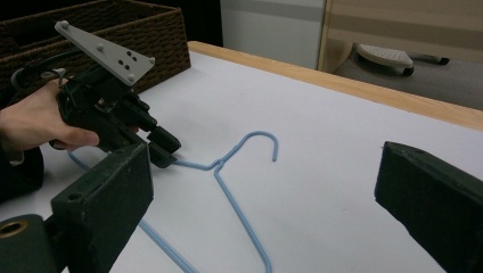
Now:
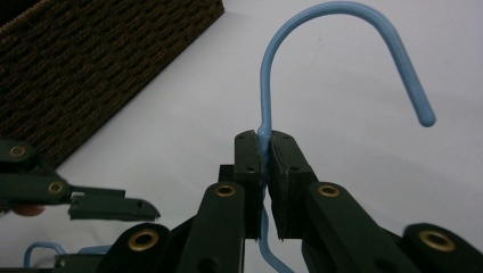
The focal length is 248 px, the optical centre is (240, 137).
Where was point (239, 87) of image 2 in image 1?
[189, 110]
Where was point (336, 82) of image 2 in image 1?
[243, 116]
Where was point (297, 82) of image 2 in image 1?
[223, 113]
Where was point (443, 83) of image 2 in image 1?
[291, 124]
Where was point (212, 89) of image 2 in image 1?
[171, 109]
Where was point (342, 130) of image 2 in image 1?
[238, 137]
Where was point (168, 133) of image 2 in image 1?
hidden
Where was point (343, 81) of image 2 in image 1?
[246, 116]
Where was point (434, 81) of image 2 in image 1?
[288, 122]
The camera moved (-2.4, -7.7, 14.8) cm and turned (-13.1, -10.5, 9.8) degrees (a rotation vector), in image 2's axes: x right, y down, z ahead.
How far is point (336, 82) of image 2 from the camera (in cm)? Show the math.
Match in image 1: (243, 116)
Lens distortion: small
Without the rotation = (243, 116) rotated by (13.1, 10.5, -9.8) degrees = (281, 52)
Disparity in x = 281 - 336 = -55 px
Pixels from centre = 281 - 240 = 41 px
Depth = (focal length × move right - pixels from centre × move ahead) / disparity = (248 × (-2.4) - 41 × 14.8) / (-55) = (-595.2 - 606.8) / (-55) = -1202 / (-55) = 21.9 cm
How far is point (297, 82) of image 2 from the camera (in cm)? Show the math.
Match in image 1: (223, 113)
Lens distortion: small
Without the rotation = (223, 113) rotated by (13.1, 10.5, -9.8) degrees = (260, 53)
Disparity in x = 260 - 297 = -37 px
Pixels from centre = 260 - 240 = 20 px
Depth = (focal length × move right - pixels from centre × move ahead) / disparity = (248 × (-2.4) - 20 × 14.8) / (-37) = (-595.2 - 296) / (-37) = -891.2 / (-37) = 24.1 cm
